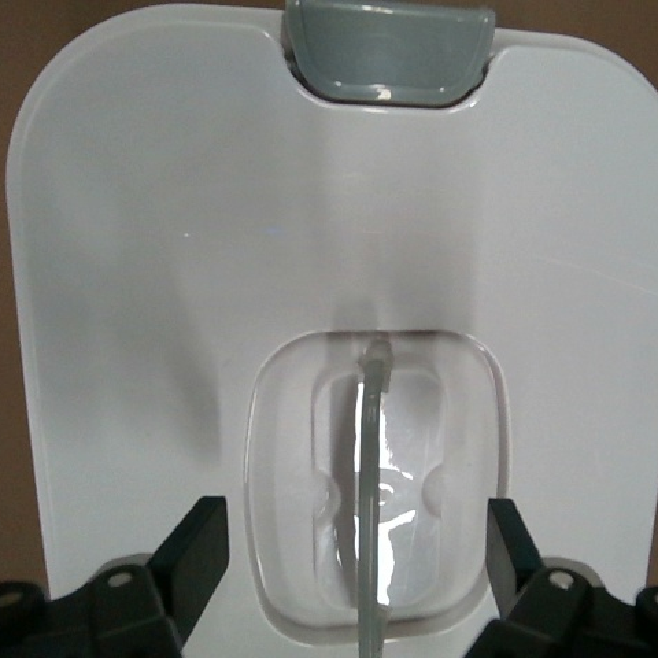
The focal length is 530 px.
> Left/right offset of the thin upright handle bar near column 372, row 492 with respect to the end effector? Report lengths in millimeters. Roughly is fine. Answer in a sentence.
To line the gripper up with the thin upright handle bar near column 372, row 492, it needs to move 4 mm to the right.
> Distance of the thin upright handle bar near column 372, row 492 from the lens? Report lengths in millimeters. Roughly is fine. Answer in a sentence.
The depth of the thin upright handle bar near column 372, row 492 is 201 mm.
